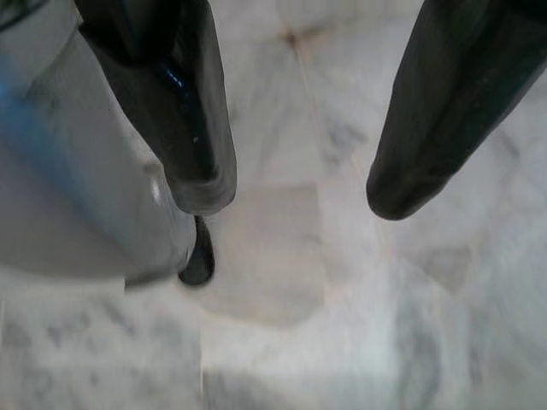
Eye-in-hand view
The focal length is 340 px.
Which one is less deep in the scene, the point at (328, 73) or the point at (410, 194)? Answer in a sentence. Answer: The point at (410, 194) is the nearer one.
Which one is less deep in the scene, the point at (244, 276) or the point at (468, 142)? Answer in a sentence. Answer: The point at (468, 142) is closest.
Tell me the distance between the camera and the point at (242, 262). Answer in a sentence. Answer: Its depth is about 603 mm.
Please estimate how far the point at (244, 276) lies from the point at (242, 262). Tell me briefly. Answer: approx 24 mm
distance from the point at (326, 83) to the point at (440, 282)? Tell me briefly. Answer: Best guess: 447 mm.
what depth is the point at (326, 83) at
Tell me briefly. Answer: Roughly 669 mm.
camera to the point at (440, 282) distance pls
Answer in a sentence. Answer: It's 644 mm away.
